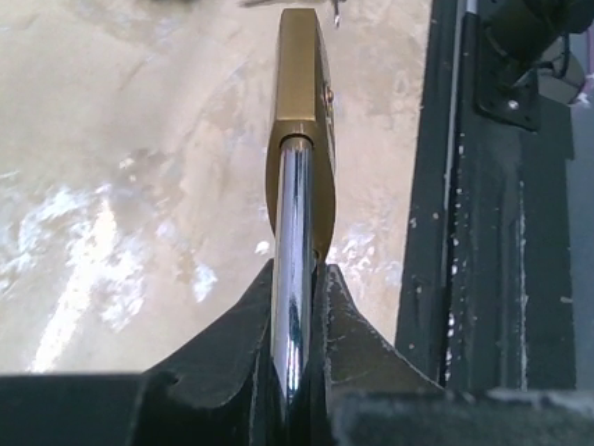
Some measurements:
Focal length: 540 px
Q: As seen in the photo, which lies farther from the camera: point (509, 331) or point (22, 298)?
A: Checking point (509, 331) against point (22, 298), the farther from the camera turns out to be point (509, 331).
Q: Point (552, 20) closer than 23cm to the lens?
A: No.
Q: Measure how far point (46, 188) and point (491, 267) are from each other. A rough figure will do.
A: The distance of point (46, 188) from point (491, 267) is about 33cm.
Q: Does point (491, 267) appear closer to the camera than point (46, 188) in this picture?
A: No.
Q: Estimate how far from the lens point (28, 70) is. A rough figure will do.
A: Measured from the camera, point (28, 70) is 38cm away.
Q: How far does the camera sit from point (107, 60)? A rough figure will do.
A: Point (107, 60) sits 40cm from the camera.
